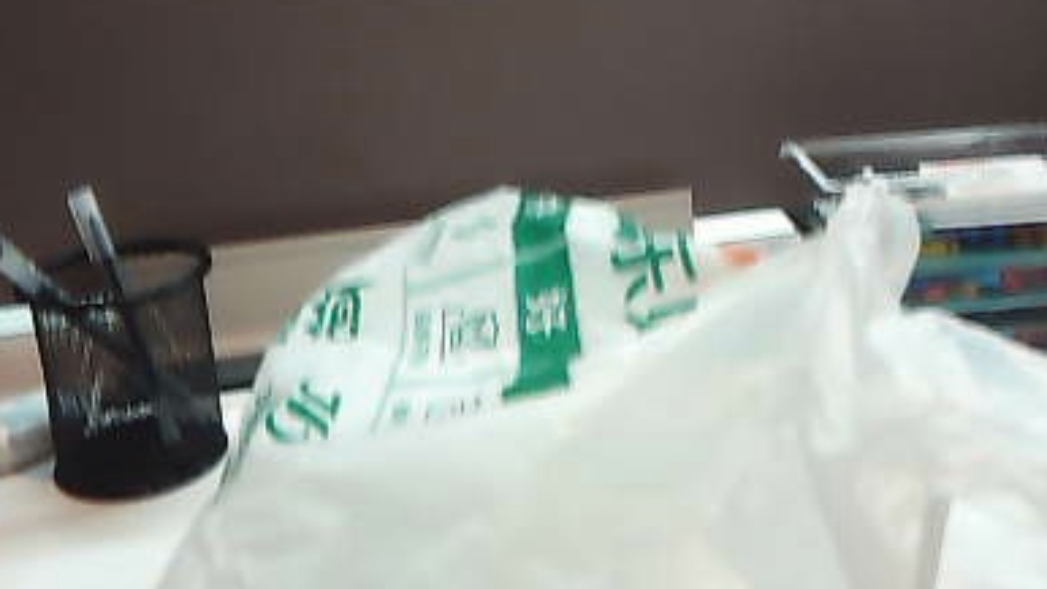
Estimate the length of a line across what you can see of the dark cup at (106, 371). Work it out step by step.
Actual span ≈ 7.6 cm
Opposite edges: (44, 378), (211, 360)
Span in the image = √((211 - 44)² + (378 - 360)²) = 168 px
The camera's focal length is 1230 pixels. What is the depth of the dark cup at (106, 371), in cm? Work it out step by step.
Depth = focal length · actual span / span in the image = 1230 · 7.6 / 168 = 55.6 cm
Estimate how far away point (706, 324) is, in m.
0.347
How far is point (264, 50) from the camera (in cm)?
75.2
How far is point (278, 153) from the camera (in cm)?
77.0
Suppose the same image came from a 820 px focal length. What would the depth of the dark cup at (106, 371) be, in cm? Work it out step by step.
Depth = focal length · actual span / span in the image = 820 · 7.6 / 168 = 37.1 cm
